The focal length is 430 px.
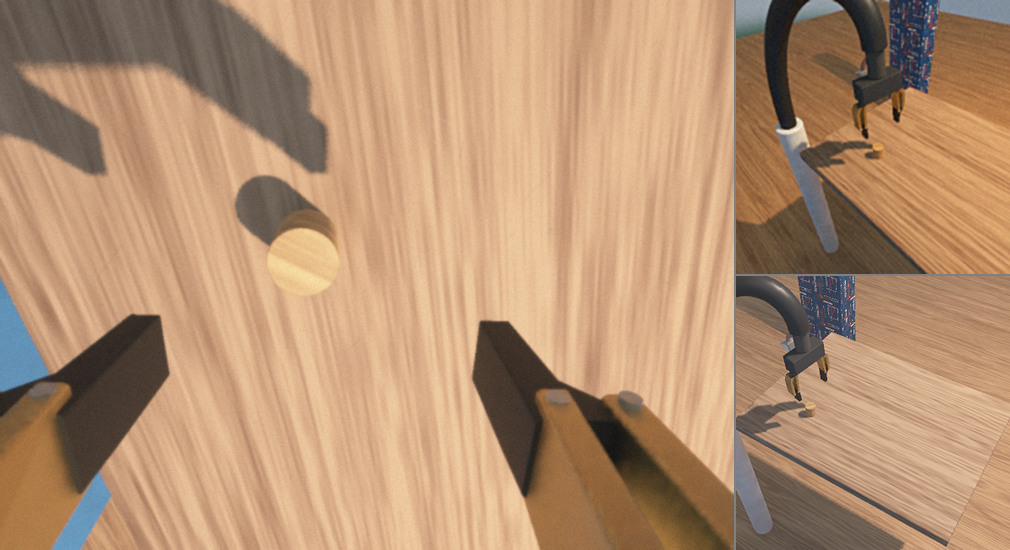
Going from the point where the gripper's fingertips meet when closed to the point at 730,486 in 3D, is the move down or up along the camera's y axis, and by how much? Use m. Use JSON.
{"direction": "down", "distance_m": 0.130}

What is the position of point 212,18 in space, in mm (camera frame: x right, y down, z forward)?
(-66, -110, 184)

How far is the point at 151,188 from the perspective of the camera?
20.7 centimetres

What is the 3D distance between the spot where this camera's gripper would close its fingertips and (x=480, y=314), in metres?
0.140

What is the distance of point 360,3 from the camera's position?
0.186m

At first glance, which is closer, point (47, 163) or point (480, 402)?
point (47, 163)

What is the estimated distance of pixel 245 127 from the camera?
0.200 m

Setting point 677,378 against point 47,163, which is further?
point 677,378

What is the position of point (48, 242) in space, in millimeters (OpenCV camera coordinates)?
(-158, -16, 213)

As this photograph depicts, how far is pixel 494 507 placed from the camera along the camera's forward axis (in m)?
0.301

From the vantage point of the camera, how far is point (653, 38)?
199mm

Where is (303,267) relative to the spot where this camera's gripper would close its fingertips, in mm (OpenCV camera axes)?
(-14, -25, 60)

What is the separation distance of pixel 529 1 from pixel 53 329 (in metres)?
0.285

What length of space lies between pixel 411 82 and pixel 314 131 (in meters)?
0.050

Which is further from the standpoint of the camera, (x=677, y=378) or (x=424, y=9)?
(x=677, y=378)

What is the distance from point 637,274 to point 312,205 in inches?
7.27

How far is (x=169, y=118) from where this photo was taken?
0.646 feet

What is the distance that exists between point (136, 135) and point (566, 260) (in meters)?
0.227

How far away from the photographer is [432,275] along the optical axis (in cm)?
23.4

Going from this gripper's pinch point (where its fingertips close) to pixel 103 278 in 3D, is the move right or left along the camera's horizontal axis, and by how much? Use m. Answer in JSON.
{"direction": "left", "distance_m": 0.122}

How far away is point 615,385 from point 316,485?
0.659ft

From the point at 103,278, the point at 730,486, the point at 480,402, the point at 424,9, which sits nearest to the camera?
the point at 424,9

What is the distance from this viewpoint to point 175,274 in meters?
0.224

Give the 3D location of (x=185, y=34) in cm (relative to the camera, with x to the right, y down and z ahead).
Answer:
(-7.8, -10.3, 18.5)

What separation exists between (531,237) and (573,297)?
0.047 metres

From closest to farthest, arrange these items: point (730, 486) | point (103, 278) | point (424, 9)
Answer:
point (424, 9) → point (103, 278) → point (730, 486)

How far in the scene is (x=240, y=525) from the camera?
0.291 meters
